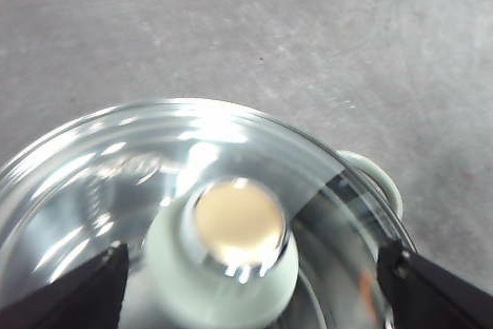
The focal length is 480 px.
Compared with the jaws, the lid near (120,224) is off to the left.
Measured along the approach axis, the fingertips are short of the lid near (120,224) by 16.7 cm.
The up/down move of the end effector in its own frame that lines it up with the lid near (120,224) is 7.9 cm down.
